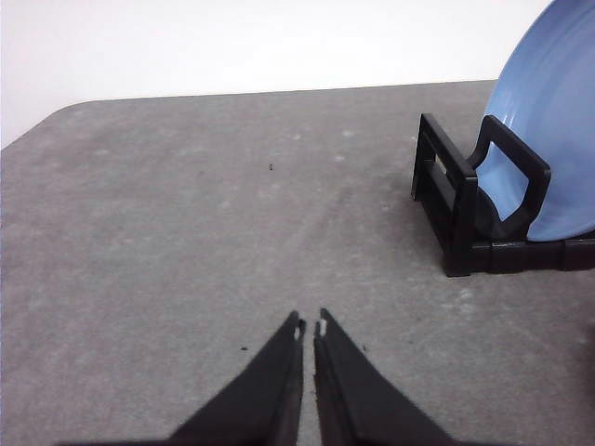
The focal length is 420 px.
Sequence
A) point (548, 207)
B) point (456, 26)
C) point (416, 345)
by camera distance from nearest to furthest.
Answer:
1. point (416, 345)
2. point (548, 207)
3. point (456, 26)

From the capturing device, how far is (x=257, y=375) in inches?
3.43

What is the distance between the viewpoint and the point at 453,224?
11.48 inches

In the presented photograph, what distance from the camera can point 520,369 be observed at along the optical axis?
0.782 feet

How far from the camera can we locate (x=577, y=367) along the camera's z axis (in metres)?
0.24

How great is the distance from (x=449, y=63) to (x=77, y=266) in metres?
0.61

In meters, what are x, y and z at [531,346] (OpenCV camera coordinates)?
(0.131, 0.073, 0.252)

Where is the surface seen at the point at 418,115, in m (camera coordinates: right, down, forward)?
(0.150, -0.147, 0.584)

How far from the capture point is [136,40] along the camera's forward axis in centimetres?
66.3

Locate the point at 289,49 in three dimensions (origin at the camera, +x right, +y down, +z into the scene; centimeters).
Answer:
(-3.2, -27.5, 67.3)

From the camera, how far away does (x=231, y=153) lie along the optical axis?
0.51 metres

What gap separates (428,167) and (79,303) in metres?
0.29

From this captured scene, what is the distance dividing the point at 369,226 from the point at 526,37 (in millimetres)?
210

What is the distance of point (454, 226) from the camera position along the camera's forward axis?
292 mm

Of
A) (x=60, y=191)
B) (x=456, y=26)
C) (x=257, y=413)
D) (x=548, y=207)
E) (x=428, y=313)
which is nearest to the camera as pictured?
(x=257, y=413)

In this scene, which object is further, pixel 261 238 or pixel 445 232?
pixel 261 238

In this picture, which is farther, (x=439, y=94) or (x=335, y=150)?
(x=439, y=94)

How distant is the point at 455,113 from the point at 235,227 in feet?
1.23

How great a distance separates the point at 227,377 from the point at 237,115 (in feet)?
1.50

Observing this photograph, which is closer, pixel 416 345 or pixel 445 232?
pixel 416 345

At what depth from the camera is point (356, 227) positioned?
36.3 cm

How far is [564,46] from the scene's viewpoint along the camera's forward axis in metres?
0.34

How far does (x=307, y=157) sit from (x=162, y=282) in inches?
9.34
